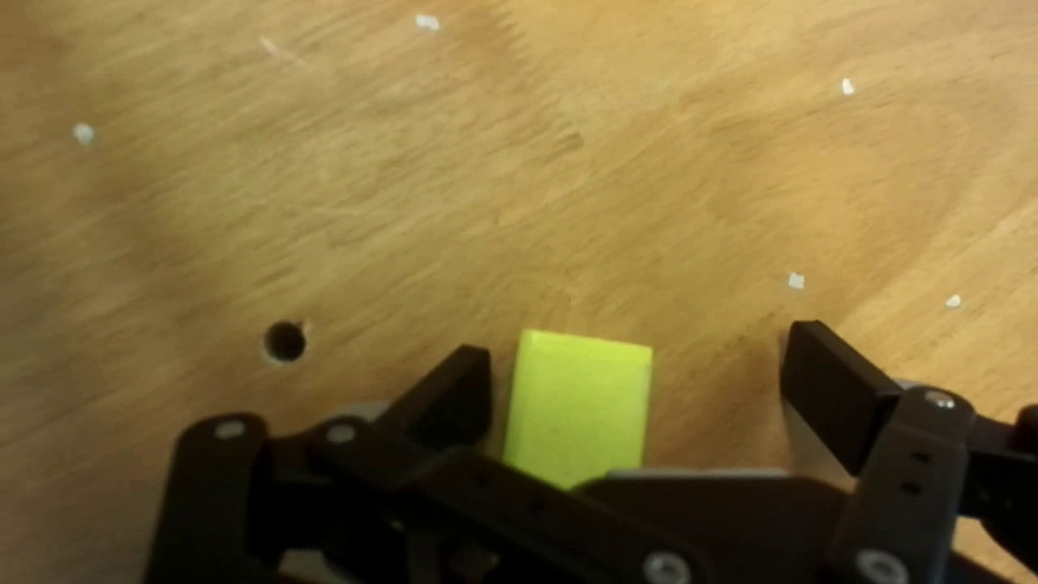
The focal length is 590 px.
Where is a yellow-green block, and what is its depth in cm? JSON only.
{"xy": [578, 408], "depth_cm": 13.7}
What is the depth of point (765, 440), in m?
0.160
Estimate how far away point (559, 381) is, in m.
0.137
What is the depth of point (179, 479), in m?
0.091
